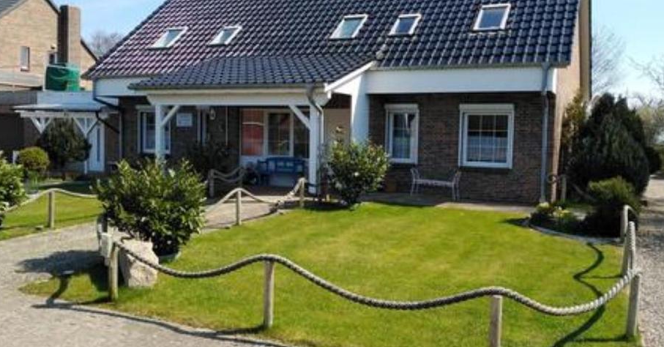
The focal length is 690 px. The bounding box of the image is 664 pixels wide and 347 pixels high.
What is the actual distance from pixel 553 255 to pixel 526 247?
24.9 inches

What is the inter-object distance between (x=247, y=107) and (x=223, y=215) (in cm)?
711

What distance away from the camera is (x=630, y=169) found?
52.7 ft

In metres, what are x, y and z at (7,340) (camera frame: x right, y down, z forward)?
(-3.04, 1.56, 6.51)

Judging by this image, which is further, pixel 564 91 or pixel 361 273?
pixel 564 91

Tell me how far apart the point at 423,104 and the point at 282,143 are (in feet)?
14.5

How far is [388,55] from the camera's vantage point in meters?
17.9

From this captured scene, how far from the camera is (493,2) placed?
60.8ft

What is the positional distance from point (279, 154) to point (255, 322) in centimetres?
1293

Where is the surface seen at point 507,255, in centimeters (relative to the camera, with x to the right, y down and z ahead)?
(269, 125, 1051)

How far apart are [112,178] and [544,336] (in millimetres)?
6065

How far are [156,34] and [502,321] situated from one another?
1874 cm

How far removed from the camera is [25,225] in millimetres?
12725

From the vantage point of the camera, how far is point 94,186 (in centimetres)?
1011

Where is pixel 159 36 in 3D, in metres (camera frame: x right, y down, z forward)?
(-5.68, -4.54, 22.85)

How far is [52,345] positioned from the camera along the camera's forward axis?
6.36m

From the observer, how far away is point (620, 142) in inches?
646

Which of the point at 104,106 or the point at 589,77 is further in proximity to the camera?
the point at 589,77

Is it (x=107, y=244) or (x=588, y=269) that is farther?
(x=588, y=269)

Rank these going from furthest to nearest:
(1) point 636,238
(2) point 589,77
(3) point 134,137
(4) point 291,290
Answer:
(2) point 589,77 > (3) point 134,137 > (1) point 636,238 > (4) point 291,290

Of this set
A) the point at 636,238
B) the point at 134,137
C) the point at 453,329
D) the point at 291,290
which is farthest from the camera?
the point at 134,137

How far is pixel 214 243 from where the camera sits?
11.0 m

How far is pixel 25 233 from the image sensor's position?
11979 millimetres
